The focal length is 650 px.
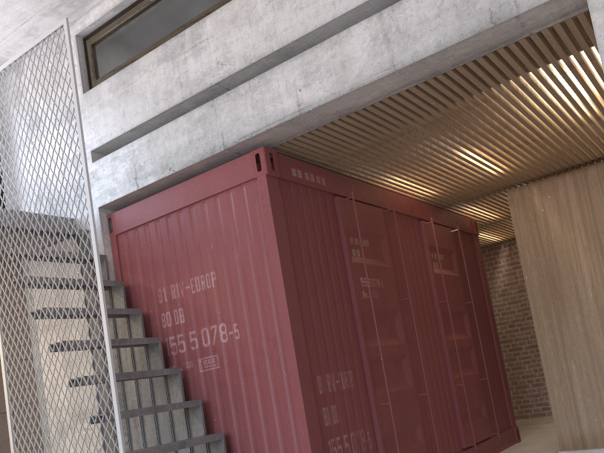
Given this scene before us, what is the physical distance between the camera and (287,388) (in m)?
4.88

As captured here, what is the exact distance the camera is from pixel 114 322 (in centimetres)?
587

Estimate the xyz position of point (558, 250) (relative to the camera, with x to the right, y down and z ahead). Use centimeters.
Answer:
(293, 28, 753)

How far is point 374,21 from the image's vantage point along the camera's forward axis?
4.66m

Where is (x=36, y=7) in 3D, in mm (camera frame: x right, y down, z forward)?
(-2451, -2007, 6277)

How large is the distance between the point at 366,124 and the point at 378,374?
2.21 m

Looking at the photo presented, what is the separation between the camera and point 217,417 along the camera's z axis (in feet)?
17.2

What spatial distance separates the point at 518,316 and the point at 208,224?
7811 millimetres

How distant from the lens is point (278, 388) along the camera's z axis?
16.1ft

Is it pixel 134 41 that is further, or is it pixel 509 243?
pixel 509 243

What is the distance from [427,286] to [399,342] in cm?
121

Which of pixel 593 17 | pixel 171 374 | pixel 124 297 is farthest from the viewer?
pixel 124 297

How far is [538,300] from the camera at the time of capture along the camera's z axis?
7580 millimetres

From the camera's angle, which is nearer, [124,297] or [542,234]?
[124,297]

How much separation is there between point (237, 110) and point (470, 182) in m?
3.36

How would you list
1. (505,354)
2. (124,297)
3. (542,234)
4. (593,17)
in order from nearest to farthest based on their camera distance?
(593,17) → (124,297) → (542,234) → (505,354)

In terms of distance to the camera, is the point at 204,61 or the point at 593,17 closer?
the point at 593,17

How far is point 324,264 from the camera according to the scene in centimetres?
560

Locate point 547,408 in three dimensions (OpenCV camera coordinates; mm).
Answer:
(4265, 3159, 11084)

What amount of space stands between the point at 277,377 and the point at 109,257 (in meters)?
2.17

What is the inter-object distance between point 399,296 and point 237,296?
2095 mm

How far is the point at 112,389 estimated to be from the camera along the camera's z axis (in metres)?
4.35

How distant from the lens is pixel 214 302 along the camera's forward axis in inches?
212
